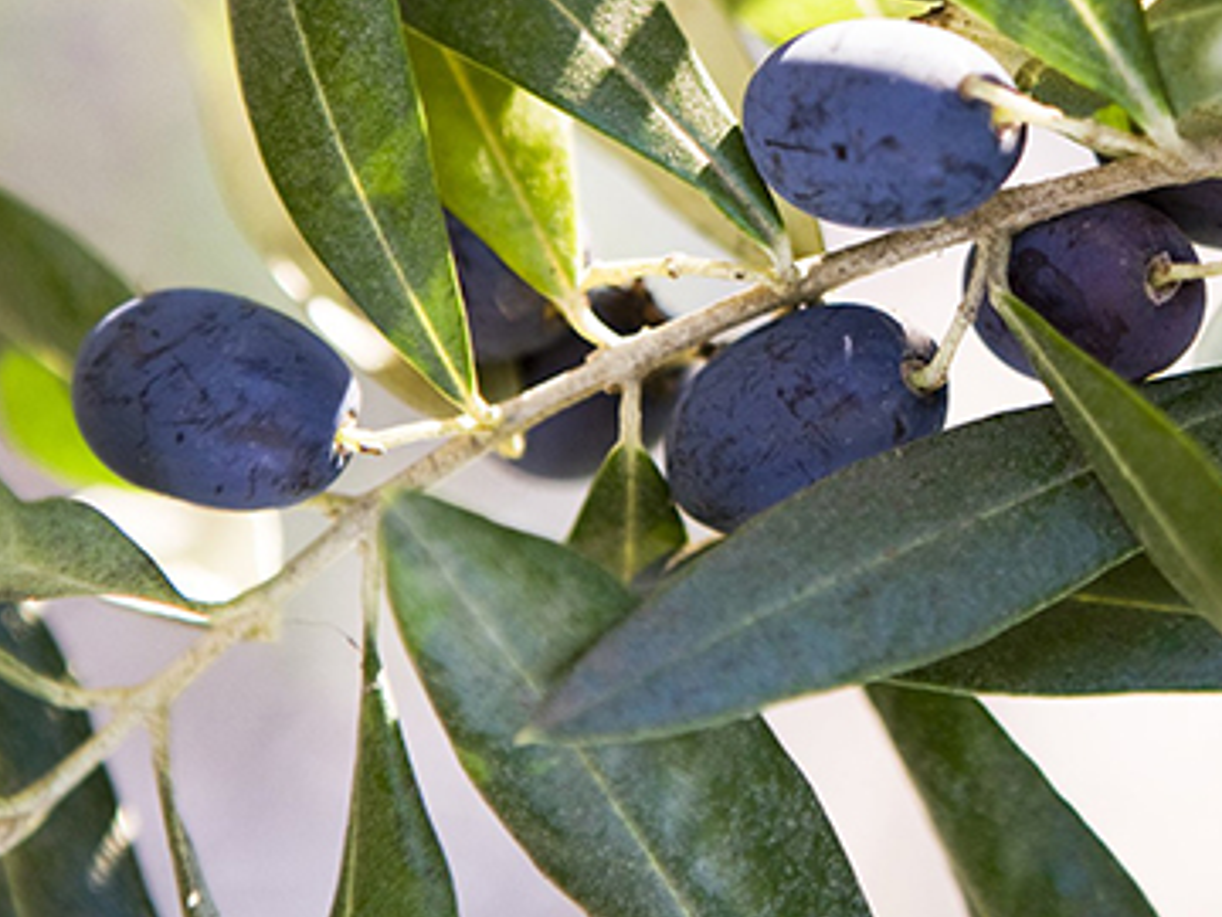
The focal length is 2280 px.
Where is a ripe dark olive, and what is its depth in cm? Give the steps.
Location: (215, 402)
Endpoints: (76, 365), (337, 433)
Size in pixels = √((337 - 76)² + (433 - 365)²) = 270 px
Physical size ≈ 1.9 cm
Distance = focal length × physical size / size in pixels = 2280 × 1.9 / 270 = 16.0 cm
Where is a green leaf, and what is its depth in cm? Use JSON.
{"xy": [320, 25], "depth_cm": 15.8}
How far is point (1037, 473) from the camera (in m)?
0.15
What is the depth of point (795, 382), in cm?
15.5
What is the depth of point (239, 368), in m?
0.16
